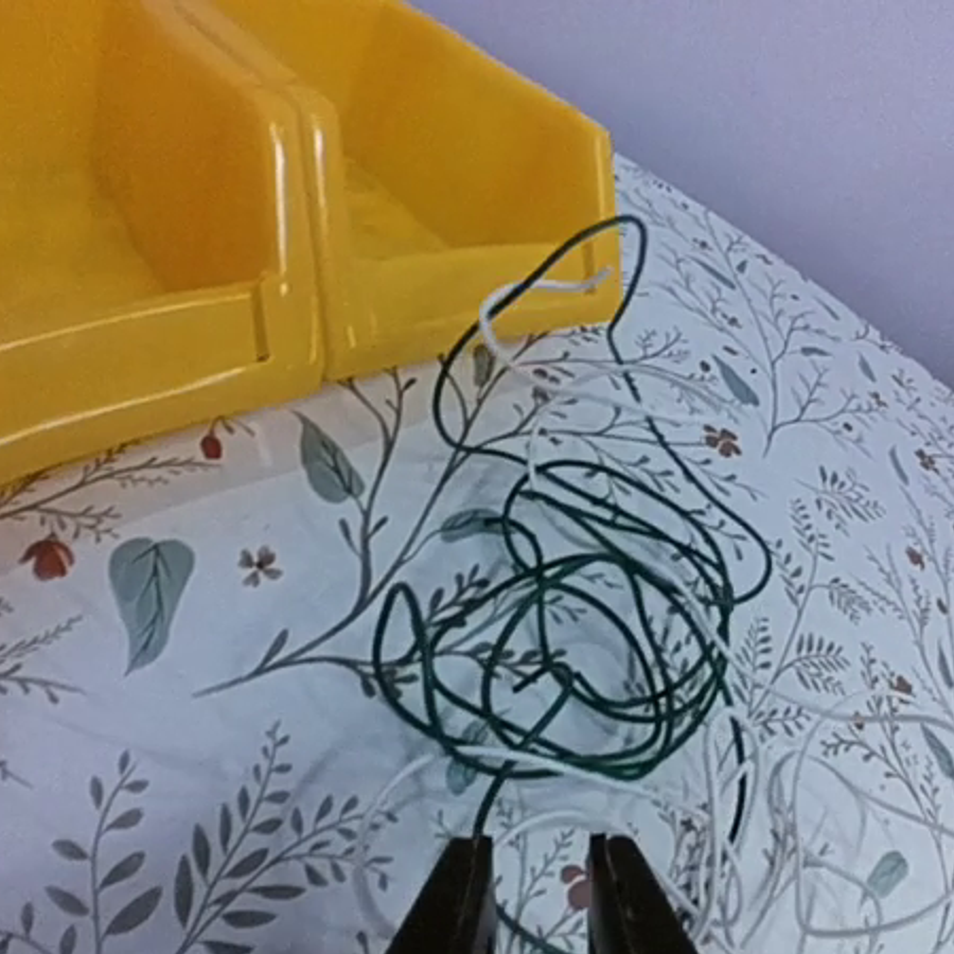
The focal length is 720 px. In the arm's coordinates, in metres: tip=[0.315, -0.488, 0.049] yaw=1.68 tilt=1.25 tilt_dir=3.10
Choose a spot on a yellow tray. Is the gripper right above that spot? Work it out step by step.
Yellow tray: at (157, 213)
Where the gripper would land: (444, 916)
Gap right in the image ≈ -0.118 m
Gap up in the image ≈ 0.164 m
Image right, in the arm's axes = (cos(yaw), sin(yaw)) = (cos(1.68), sin(1.68)) = (-0.109, 0.994)
Image up, in the arm's axes = (-sin(yaw), cos(yaw)) = (-0.994, -0.109)
Move = gap right · image right + gap up · image up = -0.118 · (-0.109, 0.994) + 0.164 · (-0.994, -0.109) = (-0.150, -0.135) m
Goal = tip + move = (0.315, -0.488) + (-0.150, -0.135) = (0.165, -0.623) m
Length of the move = √((-0.150)² + (-0.135)²) = 0.202 m
Lined up (within 0.02 m)? 0.202 ≥ 0.02, so no
